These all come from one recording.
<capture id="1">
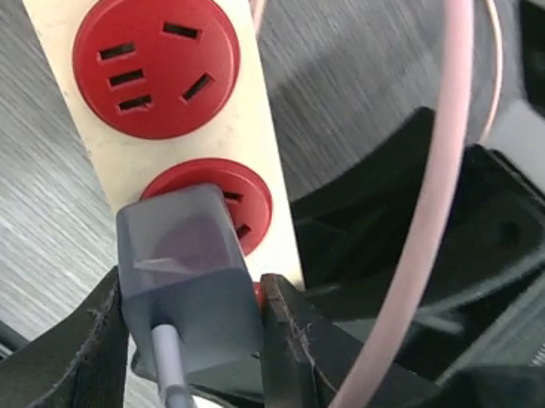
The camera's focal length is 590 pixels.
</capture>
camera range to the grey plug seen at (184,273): 12.0 centimetres
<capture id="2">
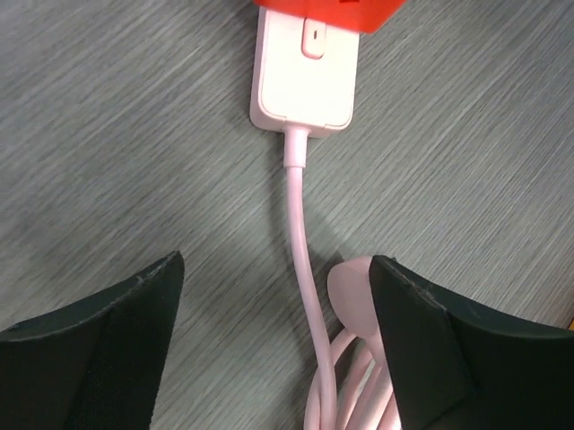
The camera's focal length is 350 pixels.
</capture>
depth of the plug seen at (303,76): 15.0 centimetres
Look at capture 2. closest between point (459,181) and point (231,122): Point (231,122)
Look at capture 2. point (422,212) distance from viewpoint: 19.8 centimetres
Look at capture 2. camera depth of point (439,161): 20.1 centimetres
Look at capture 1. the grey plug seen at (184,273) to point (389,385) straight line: 5.5 centimetres
